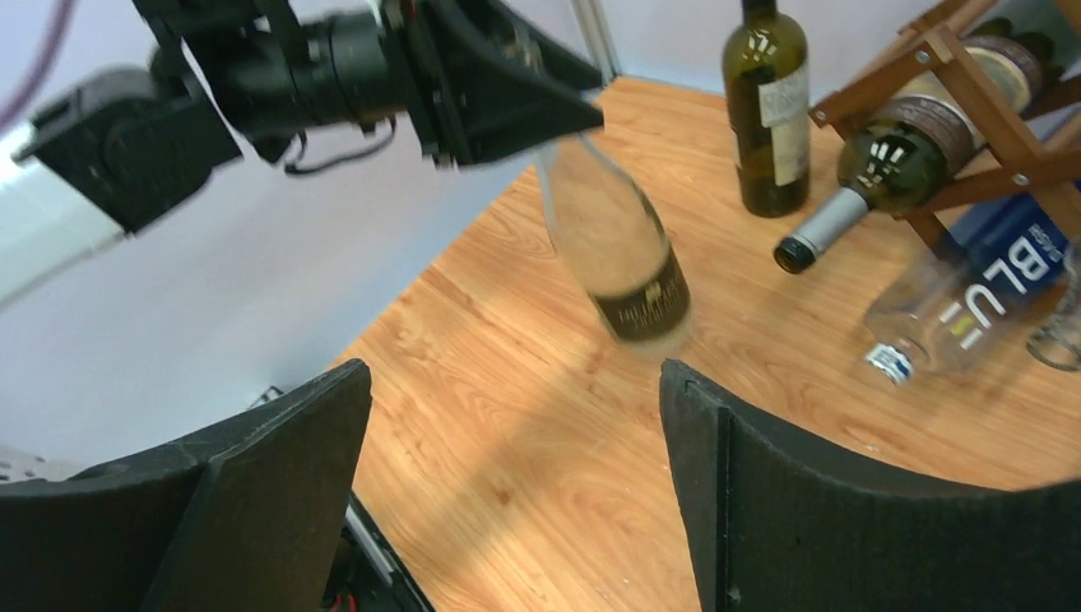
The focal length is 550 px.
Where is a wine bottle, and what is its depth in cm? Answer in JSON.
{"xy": [606, 230], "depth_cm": 37.9}
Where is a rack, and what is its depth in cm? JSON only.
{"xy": [1022, 165], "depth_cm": 35.3}
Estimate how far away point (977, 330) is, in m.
0.39
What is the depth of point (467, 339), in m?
0.69
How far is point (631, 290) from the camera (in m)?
0.41
